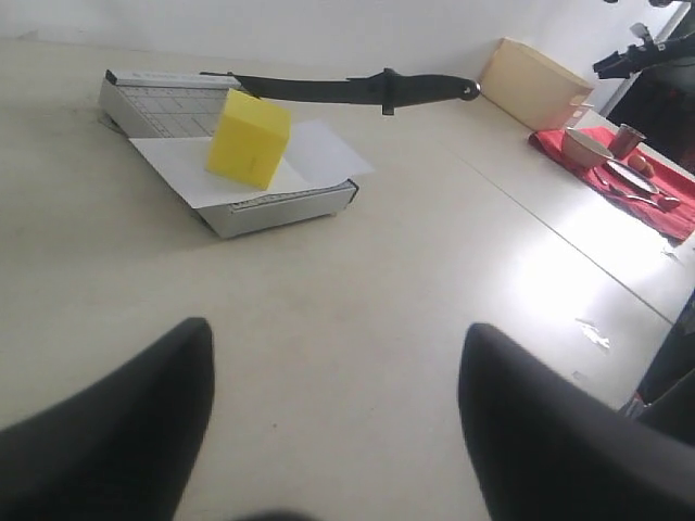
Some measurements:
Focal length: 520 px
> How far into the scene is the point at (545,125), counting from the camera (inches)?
51.6 in.
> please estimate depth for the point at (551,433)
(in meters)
0.078 m.
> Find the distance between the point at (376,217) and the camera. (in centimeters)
62.8 cm.
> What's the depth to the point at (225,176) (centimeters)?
48.4 cm.
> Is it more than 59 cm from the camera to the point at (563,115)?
Yes.
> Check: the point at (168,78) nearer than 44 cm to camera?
No.
